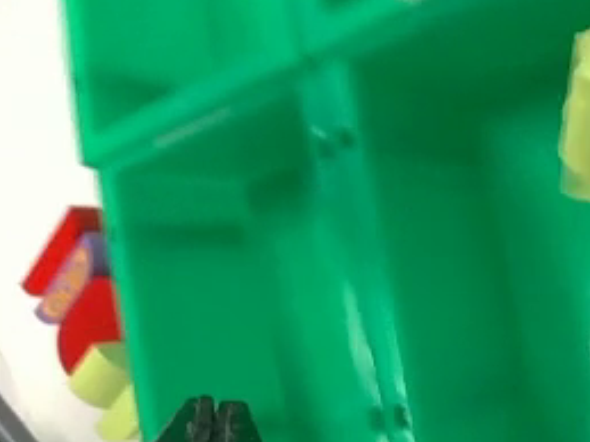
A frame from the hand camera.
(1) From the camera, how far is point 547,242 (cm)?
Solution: 32.6 centimetres
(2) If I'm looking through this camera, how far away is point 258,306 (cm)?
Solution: 40.6 centimetres
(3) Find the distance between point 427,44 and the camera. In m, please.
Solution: 0.286 metres
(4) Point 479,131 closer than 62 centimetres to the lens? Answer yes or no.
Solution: Yes
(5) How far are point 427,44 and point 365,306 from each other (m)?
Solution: 0.084 metres
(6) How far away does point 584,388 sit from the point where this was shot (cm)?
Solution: 31.5 centimetres
